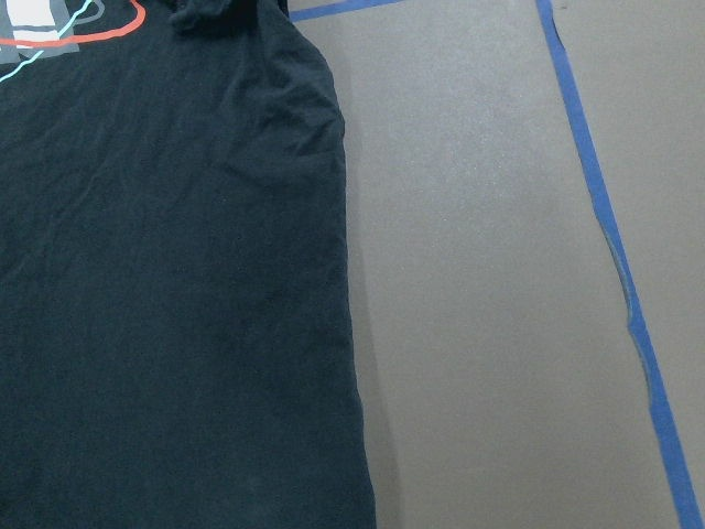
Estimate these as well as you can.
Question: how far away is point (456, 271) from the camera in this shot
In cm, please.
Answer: around 29.0 cm

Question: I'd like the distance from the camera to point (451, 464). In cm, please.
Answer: around 25.5 cm

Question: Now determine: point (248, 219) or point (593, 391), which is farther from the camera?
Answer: point (248, 219)

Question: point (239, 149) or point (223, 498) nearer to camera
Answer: point (223, 498)

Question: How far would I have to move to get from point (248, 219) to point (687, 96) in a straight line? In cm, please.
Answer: around 27.7 cm

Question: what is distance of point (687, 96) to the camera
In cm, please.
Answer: around 30.5 cm

